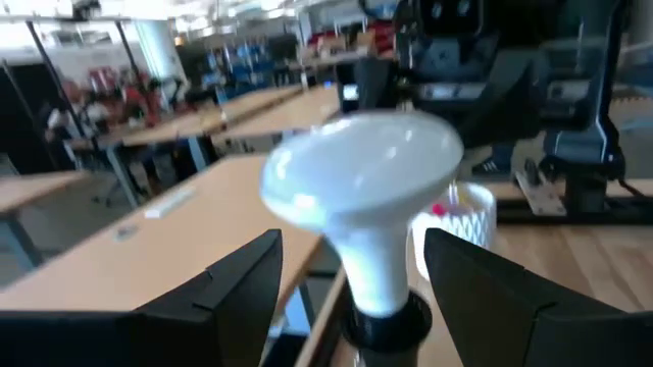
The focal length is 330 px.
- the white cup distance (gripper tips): 367 mm
